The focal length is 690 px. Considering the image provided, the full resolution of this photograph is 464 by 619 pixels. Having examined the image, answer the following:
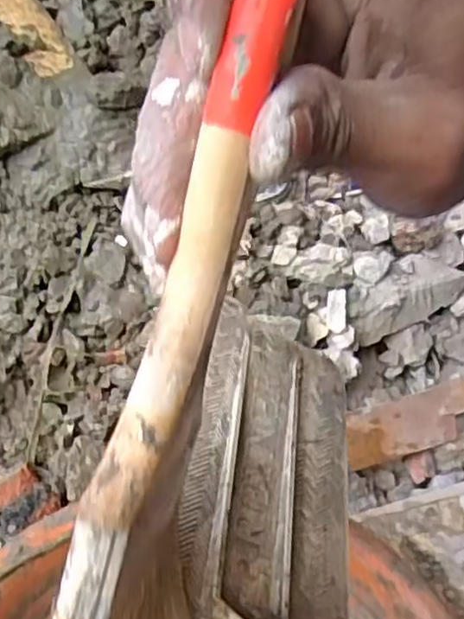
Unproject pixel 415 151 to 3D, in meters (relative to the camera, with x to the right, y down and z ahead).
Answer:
(0.043, -0.036, 0.173)

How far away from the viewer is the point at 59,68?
611 millimetres

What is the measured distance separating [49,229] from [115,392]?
0.14 m

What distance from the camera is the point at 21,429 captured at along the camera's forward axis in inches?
20.98

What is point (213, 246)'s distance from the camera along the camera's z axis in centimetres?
15.9

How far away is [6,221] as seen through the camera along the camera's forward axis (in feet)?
1.91

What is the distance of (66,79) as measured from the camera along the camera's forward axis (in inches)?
23.84

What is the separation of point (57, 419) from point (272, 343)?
27.5 cm

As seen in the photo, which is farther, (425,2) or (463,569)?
(463,569)

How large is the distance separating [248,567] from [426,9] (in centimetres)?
18.2

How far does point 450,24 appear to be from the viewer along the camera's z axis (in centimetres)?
16.8

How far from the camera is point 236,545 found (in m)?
0.25

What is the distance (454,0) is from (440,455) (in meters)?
0.49

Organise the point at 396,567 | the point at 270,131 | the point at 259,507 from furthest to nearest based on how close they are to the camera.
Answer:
the point at 396,567, the point at 259,507, the point at 270,131

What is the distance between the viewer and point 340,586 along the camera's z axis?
0.26m

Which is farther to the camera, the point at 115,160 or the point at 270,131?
the point at 115,160

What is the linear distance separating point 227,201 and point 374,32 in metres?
0.05

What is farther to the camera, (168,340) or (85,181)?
(85,181)

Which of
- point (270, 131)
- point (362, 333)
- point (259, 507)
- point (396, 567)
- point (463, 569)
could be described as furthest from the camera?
point (362, 333)

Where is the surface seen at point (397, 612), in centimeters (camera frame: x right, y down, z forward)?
(8.0, 14.5, 31.8)

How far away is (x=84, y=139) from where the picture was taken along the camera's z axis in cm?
57.4

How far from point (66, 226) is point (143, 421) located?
43.6 centimetres

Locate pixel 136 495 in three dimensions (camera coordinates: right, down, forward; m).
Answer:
(-0.022, 0.043, 0.153)
